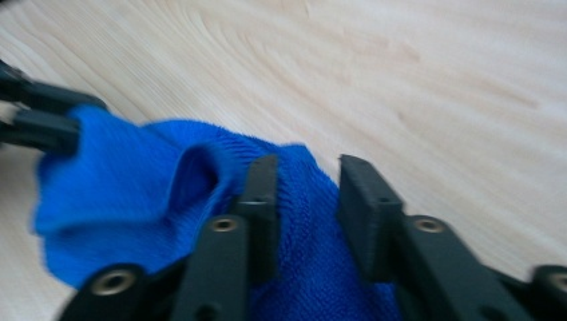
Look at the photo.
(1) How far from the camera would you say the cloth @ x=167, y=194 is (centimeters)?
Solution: About 12.5 cm.
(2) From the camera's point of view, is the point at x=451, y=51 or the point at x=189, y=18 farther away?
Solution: The point at x=189, y=18.
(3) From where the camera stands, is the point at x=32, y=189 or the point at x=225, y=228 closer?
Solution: The point at x=225, y=228.
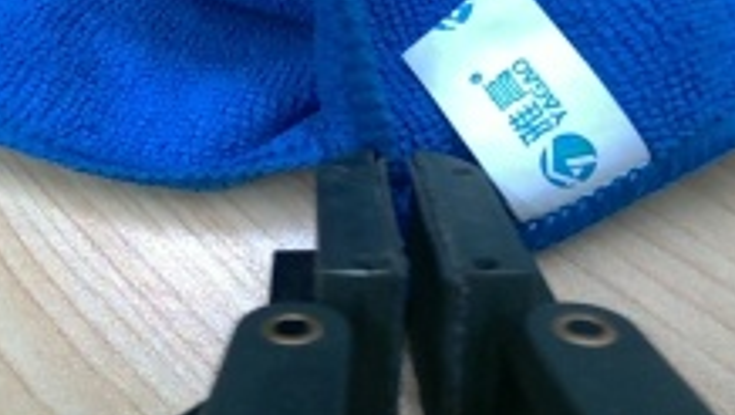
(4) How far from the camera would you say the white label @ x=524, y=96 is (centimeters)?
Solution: About 10.4 cm.
